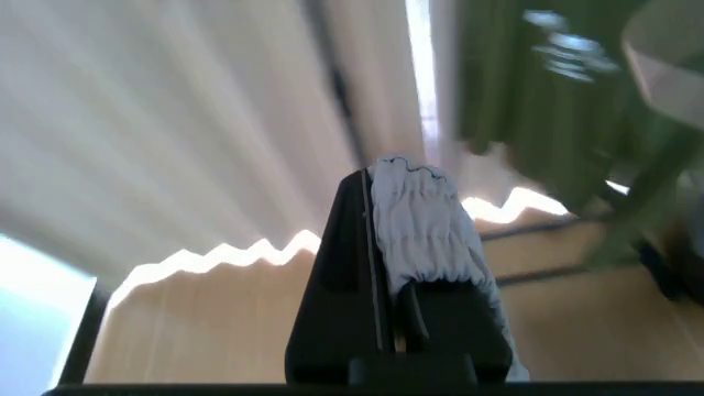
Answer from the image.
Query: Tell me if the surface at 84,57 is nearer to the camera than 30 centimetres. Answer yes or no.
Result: No.
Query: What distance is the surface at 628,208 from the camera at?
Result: 63 centimetres.
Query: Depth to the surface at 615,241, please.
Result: 69 centimetres.
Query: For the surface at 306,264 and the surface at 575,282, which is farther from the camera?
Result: The surface at 306,264.
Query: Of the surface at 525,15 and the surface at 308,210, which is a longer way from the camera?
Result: The surface at 308,210.
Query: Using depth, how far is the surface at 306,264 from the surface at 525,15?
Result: 106 centimetres.
